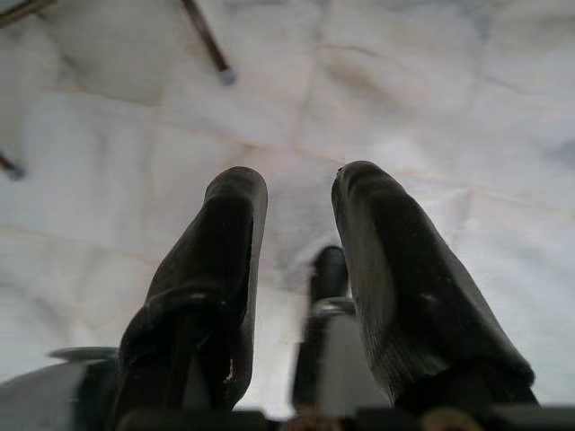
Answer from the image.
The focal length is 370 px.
Q1. If I'm looking through this camera, how far away is the spot at (327, 15)?
A1. 67 cm

Q2. depth of the spot at (137, 252)
A2. 69 cm

Q3. For the spot at (57, 71) and the spot at (327, 83), whose distance to the camera is larger?
A3. the spot at (57, 71)

